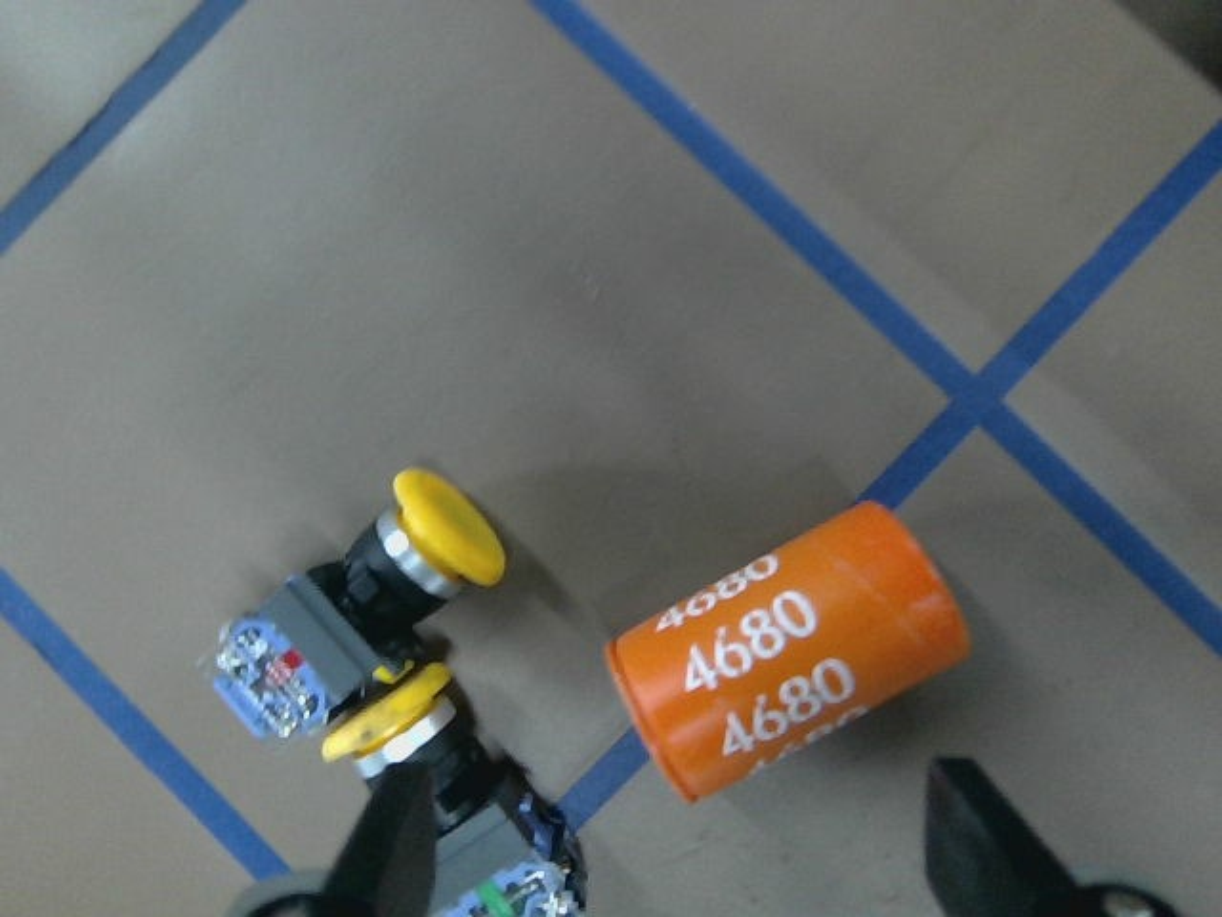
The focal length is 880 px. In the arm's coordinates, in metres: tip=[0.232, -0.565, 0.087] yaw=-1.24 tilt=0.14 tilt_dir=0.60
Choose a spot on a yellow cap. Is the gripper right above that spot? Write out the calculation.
Yellow cap: pixel (443, 524)
Spot straight below the gripper: (676, 712)
Offset right in the picture: about -0.058 m
Offset up in the picture: about 0.044 m
Picture right, in the arm's axes = (cos(yaw), sin(yaw)) = (cos(-1.24), sin(-1.24)) = (0.325, -0.946)
Picture up, in the arm's axes = (-sin(yaw), cos(yaw)) = (0.946, 0.325)
Move = offset right * picture right + offset up * picture up = -0.058 * (0.325, -0.946) + 0.044 * (0.946, 0.325) = (0.023, 0.069) m
Target = tip + move = (0.232, -0.565) + (0.023, 0.069) = (0.255, -0.496) m
Length of the move = sqrt(0.023^2 + 0.069^2) = 0.073 m
Lined up (within 0.02 m)? 0.073 >= 0.02, so no
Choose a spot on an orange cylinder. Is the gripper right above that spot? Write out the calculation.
Orange cylinder: pixel (842, 619)
Spot straight below the gripper: (676, 712)
Offset right in the picture: about 0.039 m
Offset up in the picture: about 0.021 m
Picture right, in the arm's axes = (cos(yaw), sin(yaw)) = (cos(-1.24), sin(-1.24)) = (0.325, -0.946)
Picture up, in the arm's axes = (-sin(yaw), cos(yaw)) = (0.946, 0.325)
Move = offset right * picture right + offset up * picture up = 0.039 * (0.325, -0.946) + 0.021 * (0.946, 0.325) = (0.033, -0.030) m
Target = tip + move = (0.232, -0.565) + (0.033, -0.030) = (0.265, -0.595) m
Length of the move = sqrt(0.033^2 + (-0.030)^2) = 0.045 m
Lined up (within 0.02 m)? 0.045 >= 0.02, so no
